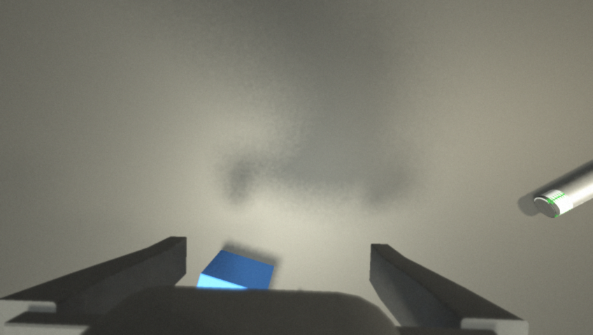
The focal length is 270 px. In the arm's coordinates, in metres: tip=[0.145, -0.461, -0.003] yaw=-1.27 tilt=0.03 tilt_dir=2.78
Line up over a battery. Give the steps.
Battery: pixel (566, 195)
Where the gripper would land: (288, 217)
Offset right in the picture ≈ 0.212 m
Offset up in the picture ≈ 0.028 m
Picture right, in the arm's axes = (cos(yaw), sin(yaw)) = (cos(-1.27), sin(-1.27)) = (0.296, -0.955)
Picture up, in the arm's axes = (-sin(yaw), cos(yaw)) = (0.955, 0.296)
Move = offset right × picture right + offset up × picture up = 0.212 × (0.296, -0.955) + 0.028 × (0.955, 0.296) = (0.089, -0.194) m
Target = tip + move = (0.145, -0.461) + (0.089, -0.194) = (0.234, -0.655) m
Length of the move = √(0.089² + (-0.194)²) = 0.213 m
Lined up before moving (within 0.02 m)? 0.213 ≥ 0.02, so no
